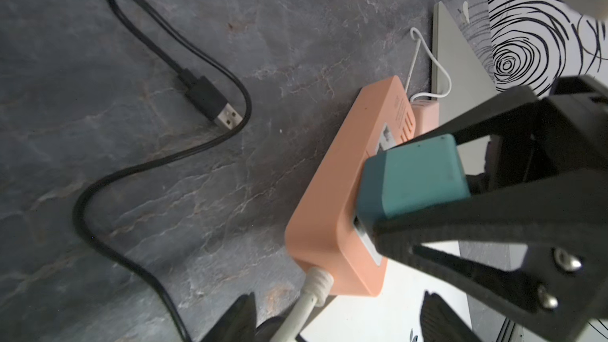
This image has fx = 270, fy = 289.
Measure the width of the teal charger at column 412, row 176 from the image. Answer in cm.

about 4.6 centimeters

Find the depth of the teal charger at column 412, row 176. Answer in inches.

about 4.5 inches

